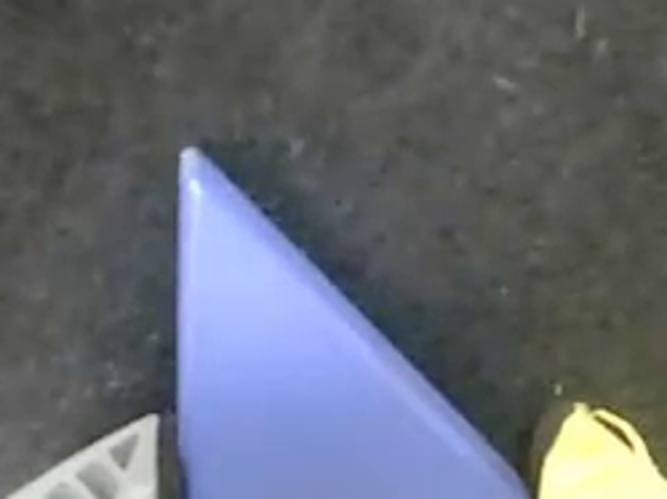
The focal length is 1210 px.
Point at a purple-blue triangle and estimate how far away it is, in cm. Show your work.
Position in the image: (305, 476)
Endpoints: (179, 474), (518, 479)
Size in pixels = sqrt((518 - 179)^2 + (479 - 474)^2) = 339 px
Actual size: about 3.1 cm
Distance from the camera = focal length * actual size / size in pixels = 1210 * 3.1 / 339 = 11.1 cm
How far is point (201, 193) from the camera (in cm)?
10.5
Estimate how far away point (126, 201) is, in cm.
10.8
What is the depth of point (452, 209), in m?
0.109
